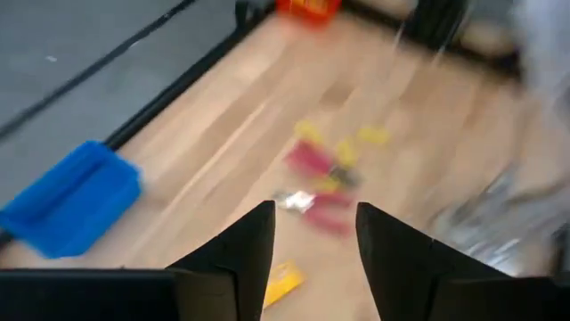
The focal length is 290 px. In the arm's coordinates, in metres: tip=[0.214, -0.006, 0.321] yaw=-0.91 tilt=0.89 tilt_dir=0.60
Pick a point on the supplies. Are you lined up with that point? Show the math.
Supplies: at (325, 165)
Where the gripper would land if lowered straight down: (278, 302)
Offset right in the image ~ 0.081 m
Offset up in the image ~ 0.226 m
Image right, in the arm's axes = (cos(yaw), sin(yaw)) = (cos(-0.91), sin(-0.91)) = (0.614, -0.790)
Image up, in the arm's axes = (-sin(yaw), cos(yaw)) = (0.790, 0.614)
Move = offset right * image right + offset up * image up = 0.081 * (0.614, -0.790) + 0.226 * (0.790, 0.614) = (0.228, 0.075) m
Goal = tip + move = (0.214, -0.006) + (0.228, 0.075) = (0.442, 0.069) m
Length of the move = sqrt(0.228**2 + 0.075**2) = 0.240 m
Lined up (within 0.02 m)? 0.240 >= 0.02, so no
